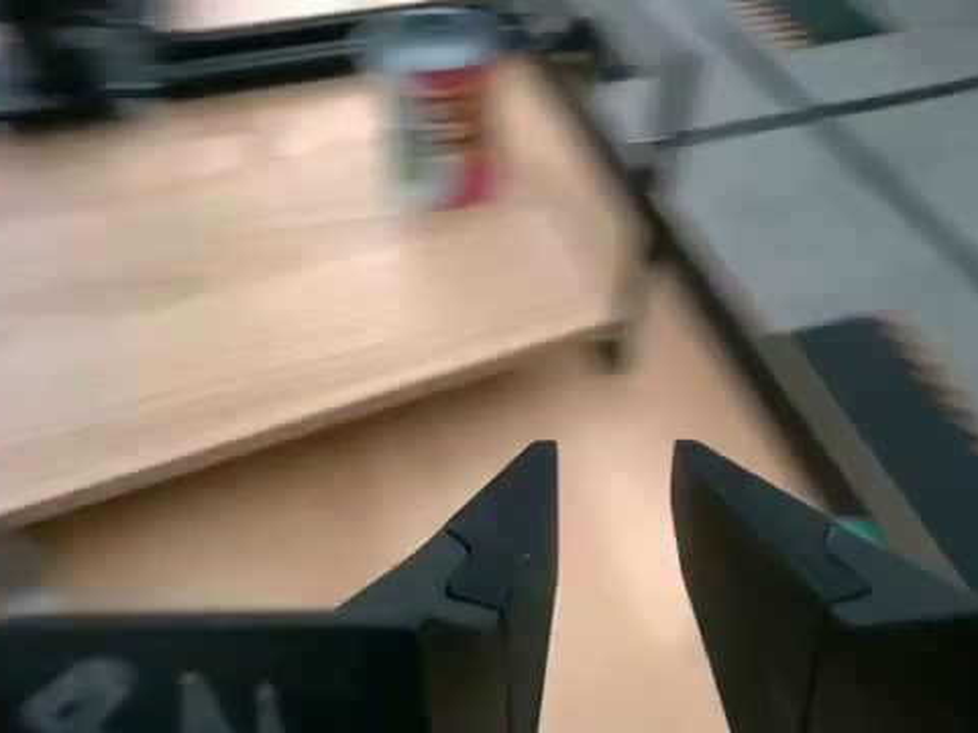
[request] What forward distance along the gripper's pointing direction separates the fingertips from the can? Round it.
[reply] 11 inches
[request] Tell me how to nudge the arm so it's aiming right at the can. Round it.
[reply] 3 inches to the left; 4 inches up
